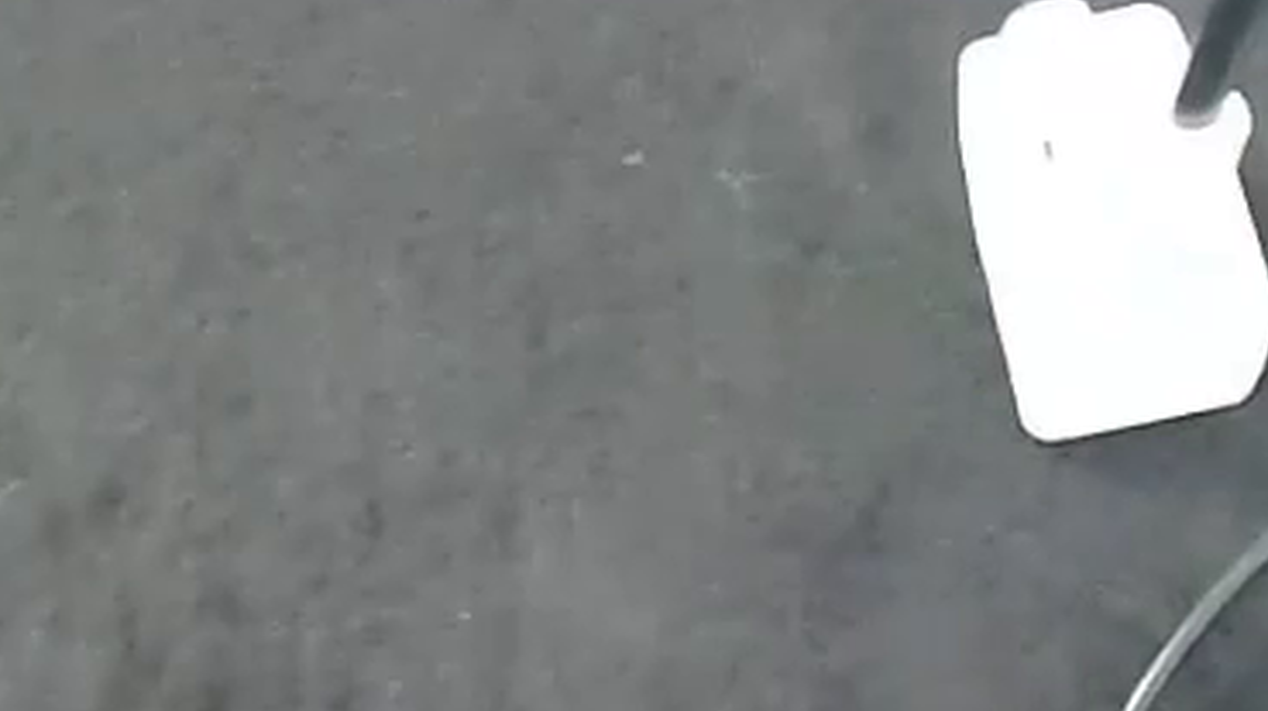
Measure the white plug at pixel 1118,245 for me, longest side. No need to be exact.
Approximately 5 centimetres.
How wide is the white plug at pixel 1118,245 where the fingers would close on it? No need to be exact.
Approximately 3 centimetres.
